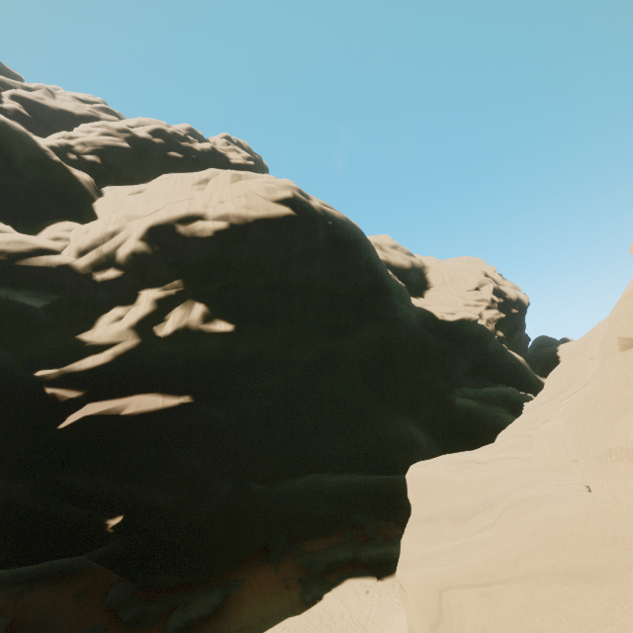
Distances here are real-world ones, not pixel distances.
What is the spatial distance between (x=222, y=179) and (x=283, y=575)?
36.1 m

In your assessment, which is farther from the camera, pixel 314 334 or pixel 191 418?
pixel 314 334

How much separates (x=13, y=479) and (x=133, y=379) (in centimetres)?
799

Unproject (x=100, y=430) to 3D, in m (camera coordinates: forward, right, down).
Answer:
(20.42, -13.94, 7.37)

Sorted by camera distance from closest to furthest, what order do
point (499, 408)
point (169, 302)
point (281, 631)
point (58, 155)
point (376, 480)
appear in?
point (281, 631), point (169, 302), point (376, 480), point (499, 408), point (58, 155)

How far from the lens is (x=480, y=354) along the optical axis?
5022 cm

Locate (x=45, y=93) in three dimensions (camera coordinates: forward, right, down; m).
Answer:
(55.34, -47.30, -39.00)

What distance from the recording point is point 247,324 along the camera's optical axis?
25703mm

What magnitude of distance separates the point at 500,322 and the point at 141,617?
62.8m

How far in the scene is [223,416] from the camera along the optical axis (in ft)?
84.8

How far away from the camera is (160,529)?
19.4 m

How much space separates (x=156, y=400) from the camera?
875 inches

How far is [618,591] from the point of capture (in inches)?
136

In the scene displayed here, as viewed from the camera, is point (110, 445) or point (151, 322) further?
point (151, 322)

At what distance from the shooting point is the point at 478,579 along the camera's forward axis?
17.2 feet

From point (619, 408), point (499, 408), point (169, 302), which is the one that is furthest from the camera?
point (499, 408)

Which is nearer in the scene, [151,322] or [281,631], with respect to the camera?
[281,631]

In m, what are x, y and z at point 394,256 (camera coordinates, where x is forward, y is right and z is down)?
(71.56, 17.56, -13.53)

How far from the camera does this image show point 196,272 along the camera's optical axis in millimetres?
26609

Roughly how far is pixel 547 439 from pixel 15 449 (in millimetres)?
25037

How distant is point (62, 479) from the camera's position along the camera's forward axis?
58.7 feet

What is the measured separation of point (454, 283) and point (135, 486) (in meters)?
65.0

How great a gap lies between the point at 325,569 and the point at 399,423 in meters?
13.5
